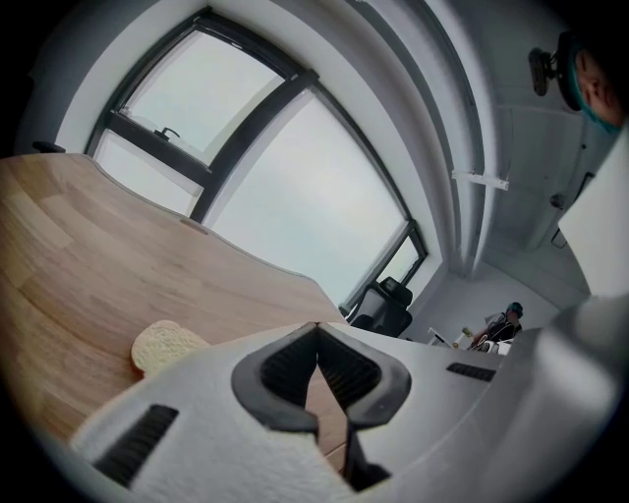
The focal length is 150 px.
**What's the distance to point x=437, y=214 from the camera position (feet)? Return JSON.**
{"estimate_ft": 3.9}

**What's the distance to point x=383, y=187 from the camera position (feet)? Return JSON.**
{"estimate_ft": 4.1}

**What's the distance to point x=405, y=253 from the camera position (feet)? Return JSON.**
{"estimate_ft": 5.9}

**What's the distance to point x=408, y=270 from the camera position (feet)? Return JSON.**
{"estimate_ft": 6.6}

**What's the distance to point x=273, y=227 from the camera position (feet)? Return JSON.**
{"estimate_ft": 3.3}

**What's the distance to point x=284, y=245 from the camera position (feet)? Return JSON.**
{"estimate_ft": 3.6}

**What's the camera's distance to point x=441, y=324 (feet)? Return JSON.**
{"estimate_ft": 6.2}

